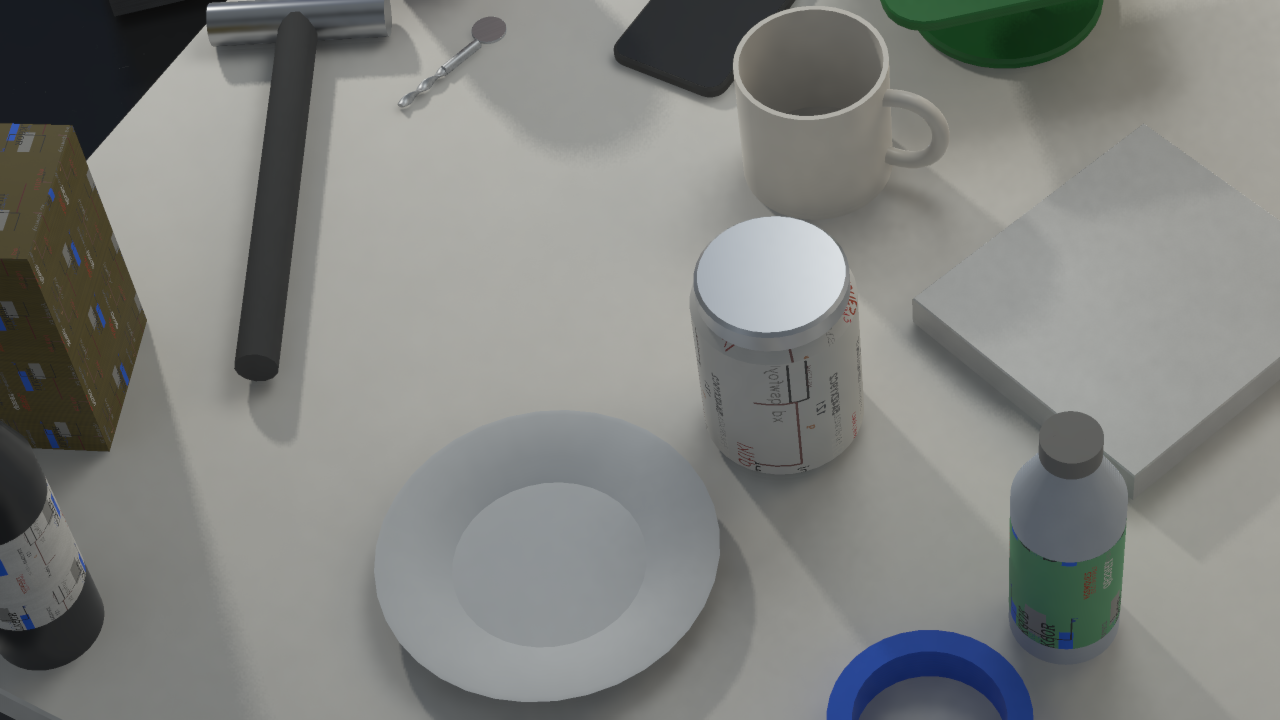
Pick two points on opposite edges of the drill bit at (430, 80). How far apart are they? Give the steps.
Real size ≈ 6.6 cm
Edge pixels: (399, 106), (479, 42)
Apparent size = sqrt((479 - 399)^2 + (106 - 42)^2) = 102 px
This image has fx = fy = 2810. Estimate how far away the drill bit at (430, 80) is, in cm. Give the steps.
Distance from the camera = focal length * real size / apparent size = 2810 * 6.6 / 102 = 181.8 cm
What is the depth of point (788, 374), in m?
1.425
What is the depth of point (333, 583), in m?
1.488
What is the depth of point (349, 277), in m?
1.615
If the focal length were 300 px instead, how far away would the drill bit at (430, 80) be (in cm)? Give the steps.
Distance from the camera = focal length * real size / apparent size = 300 * 6.6 / 102 = 19.4 cm
